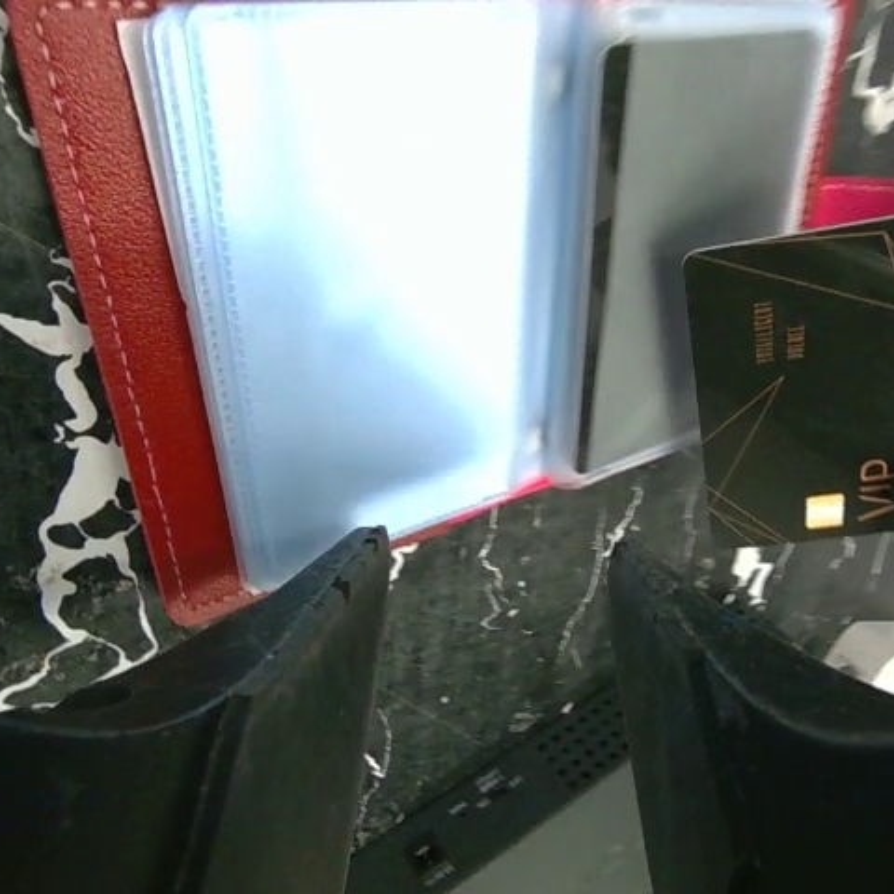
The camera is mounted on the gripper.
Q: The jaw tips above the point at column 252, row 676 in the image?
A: Yes.
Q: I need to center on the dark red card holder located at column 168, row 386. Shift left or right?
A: Left.
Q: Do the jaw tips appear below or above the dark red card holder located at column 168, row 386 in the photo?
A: Below.
